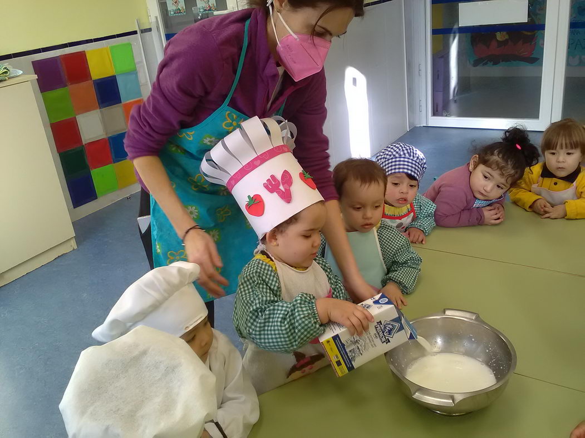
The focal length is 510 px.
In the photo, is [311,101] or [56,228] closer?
[311,101]

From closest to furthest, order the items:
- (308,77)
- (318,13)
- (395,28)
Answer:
(318,13) < (308,77) < (395,28)

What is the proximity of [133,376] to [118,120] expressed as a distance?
3.27 m

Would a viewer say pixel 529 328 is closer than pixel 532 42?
Yes

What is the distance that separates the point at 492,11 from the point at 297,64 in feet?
11.3

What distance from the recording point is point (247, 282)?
3.25ft

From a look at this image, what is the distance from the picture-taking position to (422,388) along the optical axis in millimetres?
836

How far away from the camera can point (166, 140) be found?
1083mm

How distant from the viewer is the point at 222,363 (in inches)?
37.2

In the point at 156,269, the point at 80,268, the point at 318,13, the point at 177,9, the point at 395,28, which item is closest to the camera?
the point at 156,269

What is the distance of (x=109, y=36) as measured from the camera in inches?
135

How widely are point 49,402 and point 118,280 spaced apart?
2.71ft

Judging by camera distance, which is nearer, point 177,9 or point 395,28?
point 177,9

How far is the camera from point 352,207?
1.34 metres

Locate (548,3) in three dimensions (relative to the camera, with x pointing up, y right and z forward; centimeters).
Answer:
(154, 183, 366)

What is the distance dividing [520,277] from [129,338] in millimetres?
997

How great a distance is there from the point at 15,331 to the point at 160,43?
7.28ft

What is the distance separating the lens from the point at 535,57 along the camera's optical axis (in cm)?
391

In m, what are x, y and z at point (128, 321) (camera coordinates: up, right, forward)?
(-0.15, -0.24, 0.74)

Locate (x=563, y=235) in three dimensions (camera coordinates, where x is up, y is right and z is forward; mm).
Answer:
(-47, 776, 1472)

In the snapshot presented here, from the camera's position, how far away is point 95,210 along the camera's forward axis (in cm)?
355

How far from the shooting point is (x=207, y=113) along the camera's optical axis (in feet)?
3.50

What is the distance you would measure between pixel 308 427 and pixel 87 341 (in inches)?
63.7
